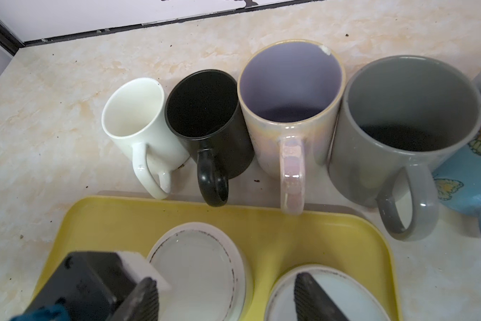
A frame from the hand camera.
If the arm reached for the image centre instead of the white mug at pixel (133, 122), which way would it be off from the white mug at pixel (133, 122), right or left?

right

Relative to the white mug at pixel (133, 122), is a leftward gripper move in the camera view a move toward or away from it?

toward

